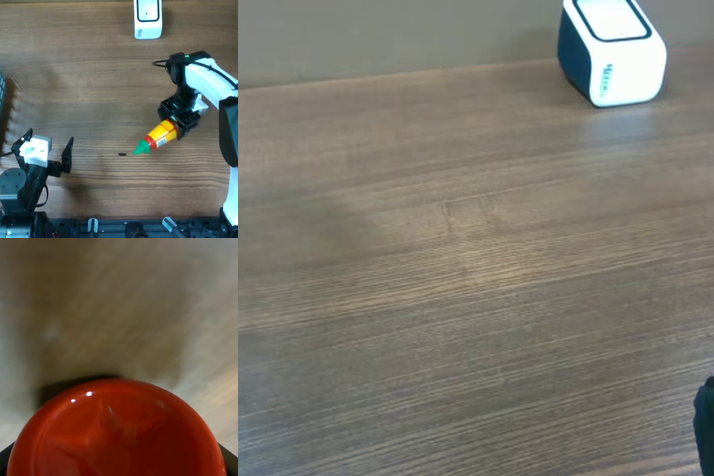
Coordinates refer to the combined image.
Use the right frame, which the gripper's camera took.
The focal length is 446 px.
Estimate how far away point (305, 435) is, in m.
0.228
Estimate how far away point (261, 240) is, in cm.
33.8
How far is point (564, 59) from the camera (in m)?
0.525
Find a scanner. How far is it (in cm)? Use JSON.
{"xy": [612, 51], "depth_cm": 45.6}
